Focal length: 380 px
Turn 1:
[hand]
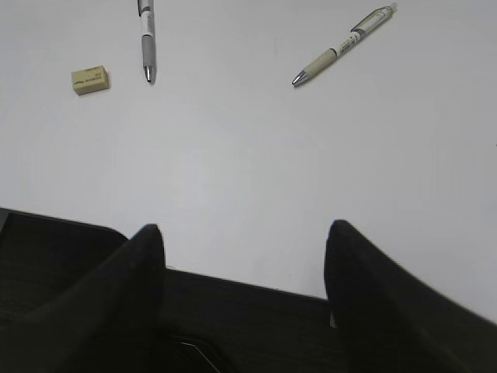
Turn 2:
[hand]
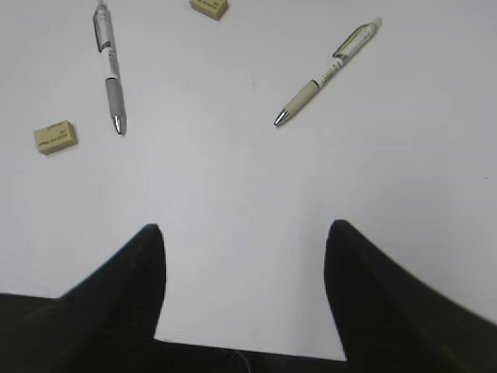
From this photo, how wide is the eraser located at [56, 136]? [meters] 0.023 m.
